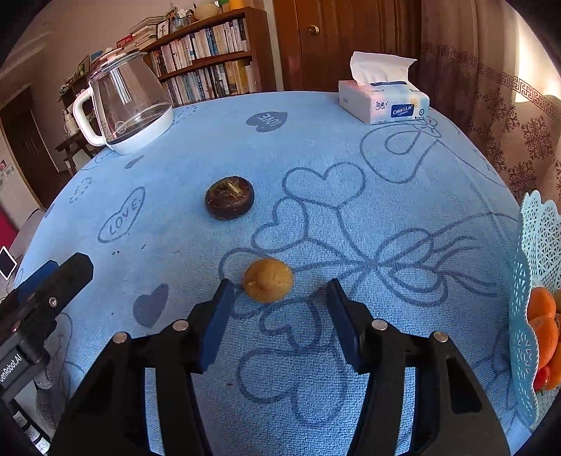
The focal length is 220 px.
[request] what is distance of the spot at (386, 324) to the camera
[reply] About 7.2 cm
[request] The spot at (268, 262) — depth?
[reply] About 12.0 cm
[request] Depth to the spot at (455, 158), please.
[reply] About 19.4 cm
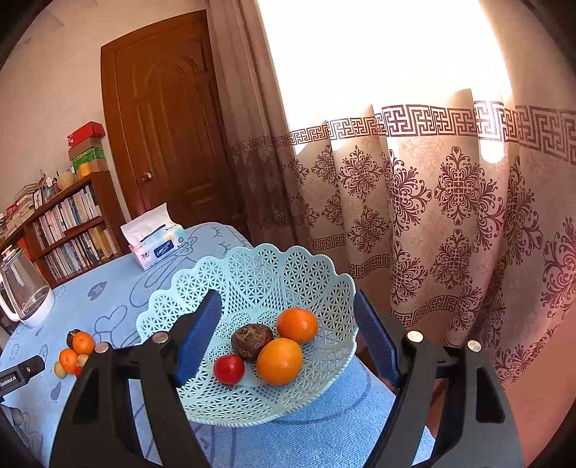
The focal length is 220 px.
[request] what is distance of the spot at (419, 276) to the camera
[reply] About 36.0 cm
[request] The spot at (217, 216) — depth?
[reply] About 142.3 cm
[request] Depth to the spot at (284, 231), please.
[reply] About 112.9 cm
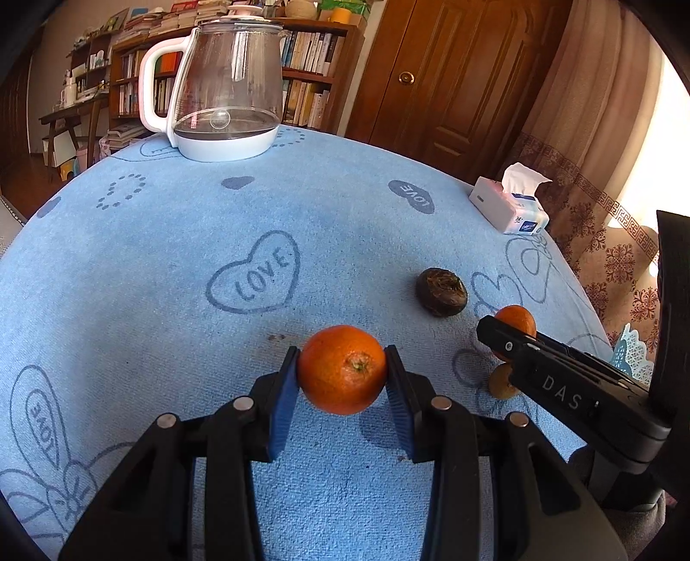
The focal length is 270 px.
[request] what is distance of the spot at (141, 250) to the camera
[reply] About 15.7 cm
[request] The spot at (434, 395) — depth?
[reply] About 8.3 cm
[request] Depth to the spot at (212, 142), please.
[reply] About 24.8 cm
